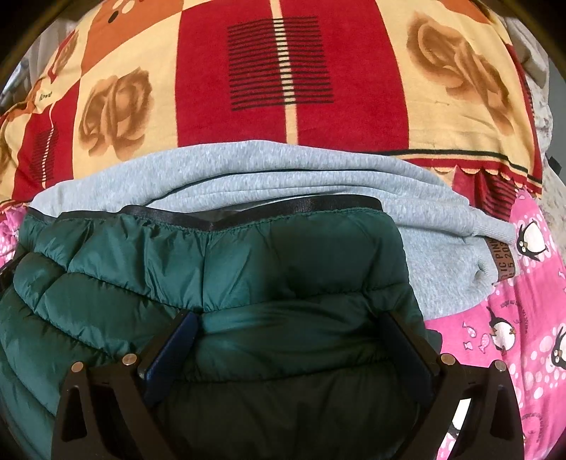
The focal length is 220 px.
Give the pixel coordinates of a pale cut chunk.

Pale cut chunk not visible

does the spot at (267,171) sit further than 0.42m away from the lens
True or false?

False

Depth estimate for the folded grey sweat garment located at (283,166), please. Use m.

0.205

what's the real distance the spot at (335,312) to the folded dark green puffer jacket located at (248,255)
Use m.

0.052

